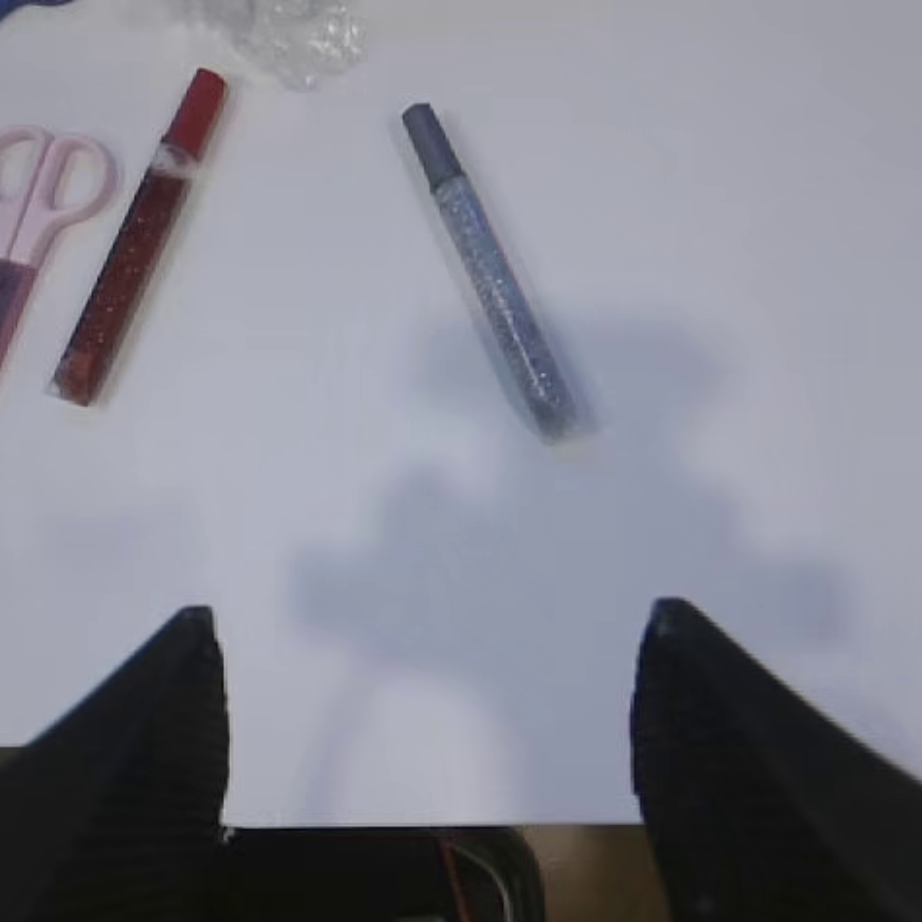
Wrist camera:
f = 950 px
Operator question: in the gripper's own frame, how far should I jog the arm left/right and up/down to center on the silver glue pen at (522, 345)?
Go 3.5 cm to the right and 2.9 cm down.

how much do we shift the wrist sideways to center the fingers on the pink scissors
About 13.8 cm to the left, I think.

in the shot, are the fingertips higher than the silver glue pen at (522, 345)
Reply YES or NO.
NO.

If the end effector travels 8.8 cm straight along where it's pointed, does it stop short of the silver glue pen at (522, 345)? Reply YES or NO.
YES

